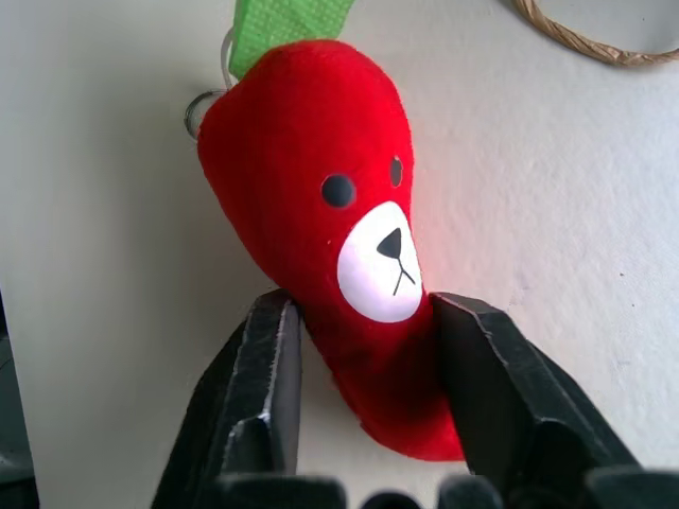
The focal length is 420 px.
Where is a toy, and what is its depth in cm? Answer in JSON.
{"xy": [305, 148], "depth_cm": 7.7}
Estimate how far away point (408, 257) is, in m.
0.089
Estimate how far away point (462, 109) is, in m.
0.123
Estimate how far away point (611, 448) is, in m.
0.058
